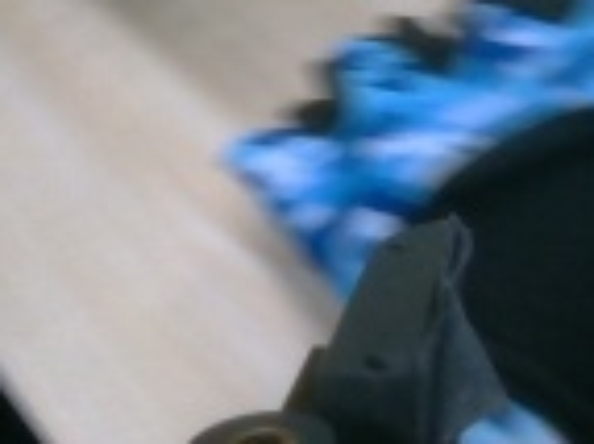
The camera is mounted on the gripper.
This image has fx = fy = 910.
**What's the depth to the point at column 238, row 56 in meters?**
0.223

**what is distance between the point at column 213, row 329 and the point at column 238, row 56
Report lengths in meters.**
0.070

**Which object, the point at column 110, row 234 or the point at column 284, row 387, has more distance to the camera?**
point at column 110, row 234

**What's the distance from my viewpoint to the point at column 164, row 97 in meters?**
0.224

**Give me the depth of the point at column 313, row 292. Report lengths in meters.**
0.183

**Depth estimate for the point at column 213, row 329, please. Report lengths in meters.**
0.187

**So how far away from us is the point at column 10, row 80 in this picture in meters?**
0.245

